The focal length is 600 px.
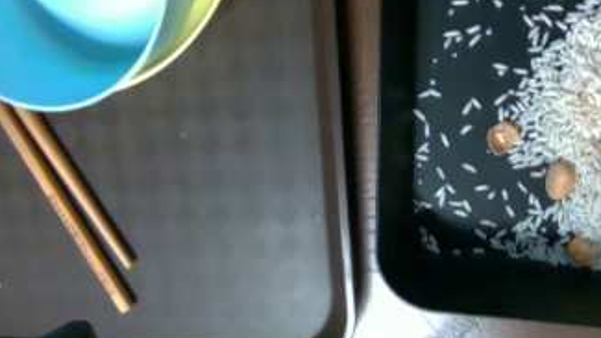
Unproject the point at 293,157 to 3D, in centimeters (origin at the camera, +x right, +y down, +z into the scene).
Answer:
(-0.2, -0.5, 29.0)

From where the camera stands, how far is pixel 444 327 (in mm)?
291

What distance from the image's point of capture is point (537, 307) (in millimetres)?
248

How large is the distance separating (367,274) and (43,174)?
17.6cm

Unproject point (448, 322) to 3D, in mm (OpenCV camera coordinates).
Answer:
(73, 76, 290)

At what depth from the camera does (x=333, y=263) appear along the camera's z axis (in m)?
0.297

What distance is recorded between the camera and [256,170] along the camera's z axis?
0.298 metres

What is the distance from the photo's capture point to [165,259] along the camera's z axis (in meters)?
0.326

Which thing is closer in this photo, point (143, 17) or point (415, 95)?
point (415, 95)

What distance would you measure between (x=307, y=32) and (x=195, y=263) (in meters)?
0.134

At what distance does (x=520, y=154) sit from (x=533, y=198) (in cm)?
2.1

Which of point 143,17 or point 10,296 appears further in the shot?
point 10,296

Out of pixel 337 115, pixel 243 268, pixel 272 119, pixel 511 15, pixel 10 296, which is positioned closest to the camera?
pixel 511 15

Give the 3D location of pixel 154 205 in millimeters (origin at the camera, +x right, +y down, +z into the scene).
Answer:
(-73, 19, 320)

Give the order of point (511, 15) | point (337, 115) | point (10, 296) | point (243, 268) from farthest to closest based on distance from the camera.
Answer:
point (10, 296)
point (243, 268)
point (337, 115)
point (511, 15)

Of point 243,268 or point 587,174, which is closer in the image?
point 587,174

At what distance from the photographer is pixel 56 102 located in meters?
0.271

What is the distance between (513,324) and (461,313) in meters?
0.047

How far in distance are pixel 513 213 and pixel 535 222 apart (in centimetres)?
1.1

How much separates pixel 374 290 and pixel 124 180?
0.140 meters

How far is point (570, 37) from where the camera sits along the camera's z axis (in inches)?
9.34

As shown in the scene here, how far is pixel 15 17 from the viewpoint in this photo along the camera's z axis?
0.297 metres

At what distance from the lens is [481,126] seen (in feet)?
0.849
